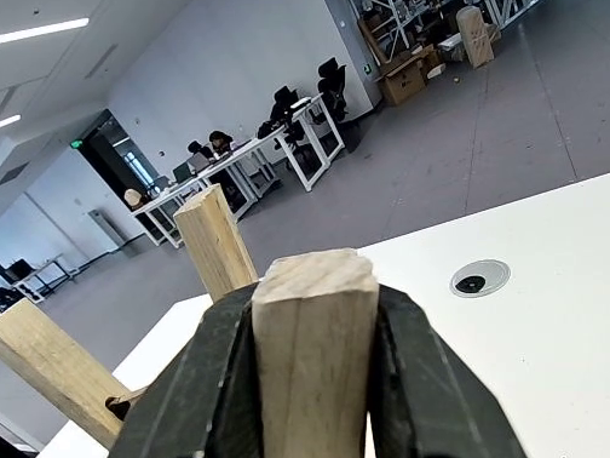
**In this picture, how far from the camera is the point at (590, 217)?
A: 53.4 centimeters
B: 24.3 centimeters
C: 36.0 centimeters**
C

**How far off is the point at (155, 342) from whoever took this picture?
A: 72.8 centimeters
B: 343.6 centimeters
C: 158.2 centimeters**
A

**camera to the point at (551, 424) distance pls
A: 12.6 centimeters
B: 68.7 centimeters
C: 39.0 centimeters
D: 22.2 centimeters**
D

**Need the farther of the point at (502, 261) and the point at (354, 417) from the camera.
A: the point at (354, 417)
B: the point at (502, 261)**
B

**distance camera the point at (294, 417)
A: 7.2 centimeters
B: 15.7 centimeters**
A

**Compute the norm of the vector from the point at (354, 417) to the point at (155, 342).
A: 36.6 centimeters
B: 75.0 centimeters**
B

**Along the viewing direction, how far away is the point at (404, 236)?
A: 27.7 centimeters
B: 52.9 centimeters
C: 14.5 centimeters
D: 101.1 centimeters**
B

